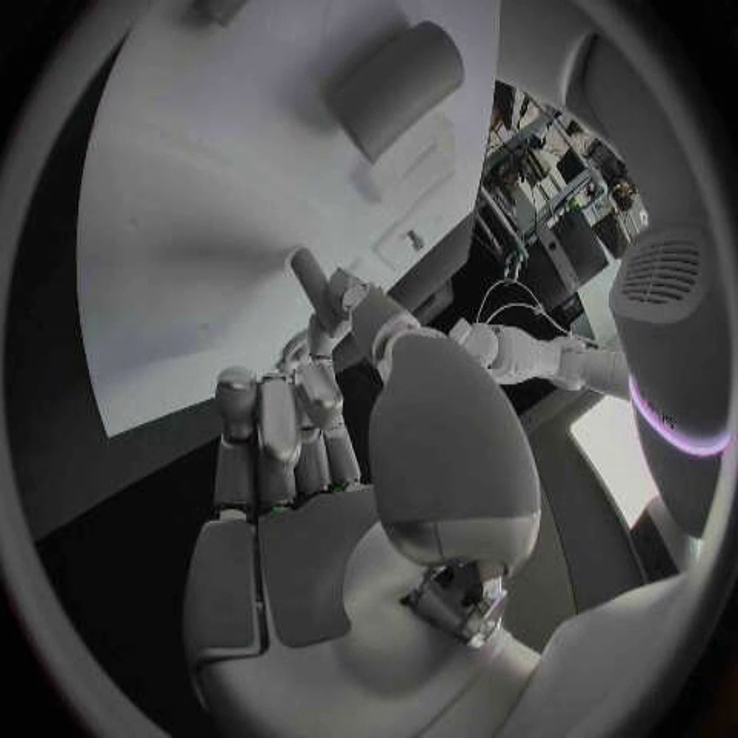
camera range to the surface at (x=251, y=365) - 0.227 meters
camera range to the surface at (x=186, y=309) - 0.100 meters
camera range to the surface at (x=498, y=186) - 0.846 meters
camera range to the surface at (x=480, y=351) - 0.411 meters
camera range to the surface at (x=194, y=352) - 0.132 meters
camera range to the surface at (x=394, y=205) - 0.166 meters
